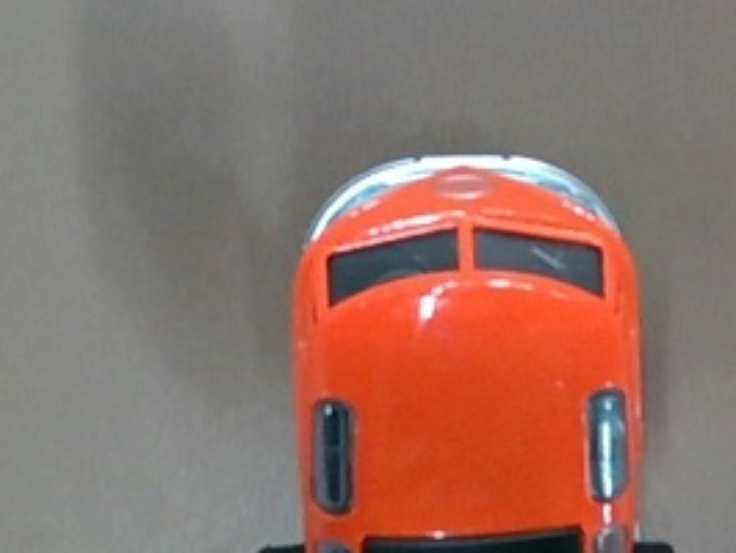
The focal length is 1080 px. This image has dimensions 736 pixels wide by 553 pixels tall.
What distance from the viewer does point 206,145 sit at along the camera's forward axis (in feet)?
0.585

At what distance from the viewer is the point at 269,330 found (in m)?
0.183

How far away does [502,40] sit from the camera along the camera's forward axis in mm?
172

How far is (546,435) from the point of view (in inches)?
5.30

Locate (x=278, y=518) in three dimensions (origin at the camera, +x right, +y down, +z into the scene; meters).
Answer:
(-0.014, 0.040, 0.188)

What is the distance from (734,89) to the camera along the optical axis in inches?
6.71

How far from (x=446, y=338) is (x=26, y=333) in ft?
0.272

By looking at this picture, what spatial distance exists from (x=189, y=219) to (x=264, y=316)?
0.78 inches

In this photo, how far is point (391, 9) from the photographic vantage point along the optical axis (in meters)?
0.172

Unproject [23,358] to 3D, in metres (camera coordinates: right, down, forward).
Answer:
(-0.055, 0.013, 0.186)

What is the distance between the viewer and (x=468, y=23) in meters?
0.172

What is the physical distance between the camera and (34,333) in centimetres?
18.6

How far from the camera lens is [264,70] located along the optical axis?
0.176 meters

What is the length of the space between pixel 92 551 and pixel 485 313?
9.3cm

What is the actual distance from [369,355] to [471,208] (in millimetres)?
23

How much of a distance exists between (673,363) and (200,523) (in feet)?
0.276

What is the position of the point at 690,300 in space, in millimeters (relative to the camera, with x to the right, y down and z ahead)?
(55, 4, 177)

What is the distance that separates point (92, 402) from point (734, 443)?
0.355 ft
